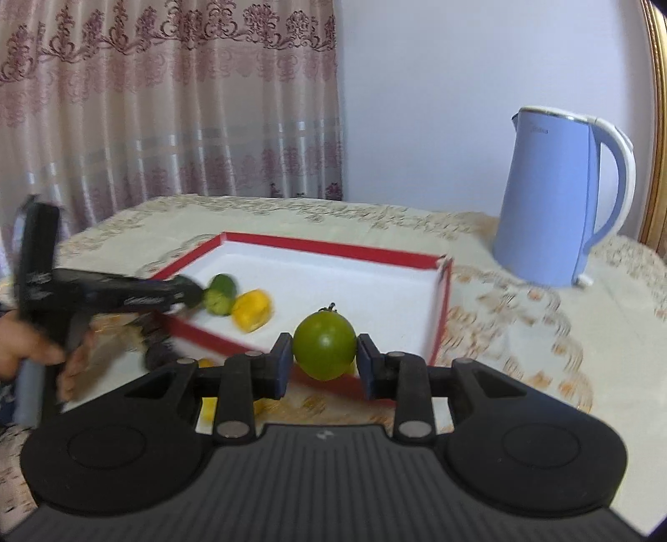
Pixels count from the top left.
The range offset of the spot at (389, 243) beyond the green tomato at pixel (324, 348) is 13 in.
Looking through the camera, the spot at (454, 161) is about 40 in away.
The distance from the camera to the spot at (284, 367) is 4 in.
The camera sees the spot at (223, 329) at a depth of 12 in.
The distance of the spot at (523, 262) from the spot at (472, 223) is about 8 in.
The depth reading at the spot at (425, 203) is 46 in.
